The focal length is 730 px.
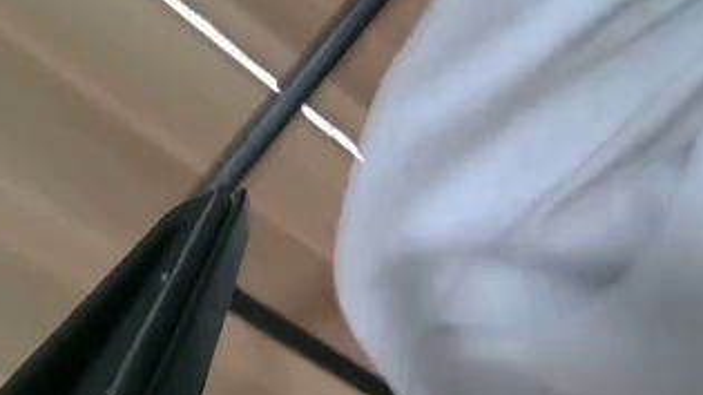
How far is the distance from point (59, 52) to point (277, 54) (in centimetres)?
20.0

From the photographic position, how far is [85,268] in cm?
77.3

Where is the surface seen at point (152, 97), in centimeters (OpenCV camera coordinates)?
(-19.3, -9.8, 76.4)

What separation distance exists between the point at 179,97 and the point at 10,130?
0.152 meters

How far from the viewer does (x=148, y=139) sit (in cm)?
78.9

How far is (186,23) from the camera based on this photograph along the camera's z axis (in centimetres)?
72.0

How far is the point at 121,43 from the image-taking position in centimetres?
73.0

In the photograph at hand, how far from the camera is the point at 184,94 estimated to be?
762 millimetres

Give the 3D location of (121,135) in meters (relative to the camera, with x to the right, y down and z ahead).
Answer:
(-0.226, -0.061, 0.774)

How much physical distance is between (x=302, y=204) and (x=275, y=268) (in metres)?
0.080

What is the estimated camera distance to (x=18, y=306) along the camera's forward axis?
76.2 cm

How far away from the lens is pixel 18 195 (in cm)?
69.9

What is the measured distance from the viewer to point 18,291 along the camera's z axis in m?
0.765

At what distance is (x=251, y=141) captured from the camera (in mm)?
493

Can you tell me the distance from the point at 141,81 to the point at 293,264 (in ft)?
0.840

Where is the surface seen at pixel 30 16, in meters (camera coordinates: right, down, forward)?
(-0.286, -0.162, 0.715)
